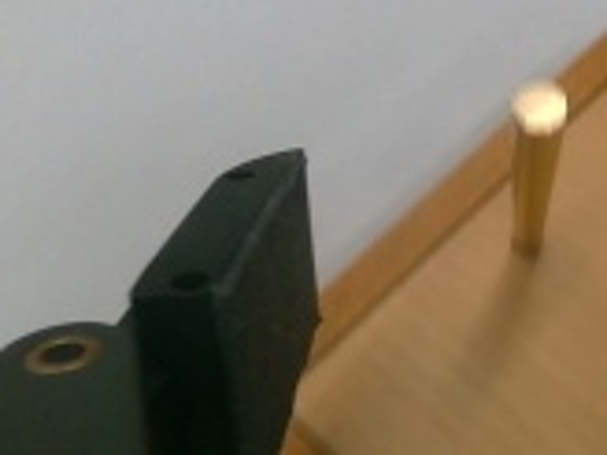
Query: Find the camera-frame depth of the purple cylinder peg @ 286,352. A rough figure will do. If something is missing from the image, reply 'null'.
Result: null
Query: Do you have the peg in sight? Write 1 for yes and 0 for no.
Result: 1
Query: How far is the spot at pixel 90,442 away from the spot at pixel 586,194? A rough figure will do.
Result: approx. 0.13 m
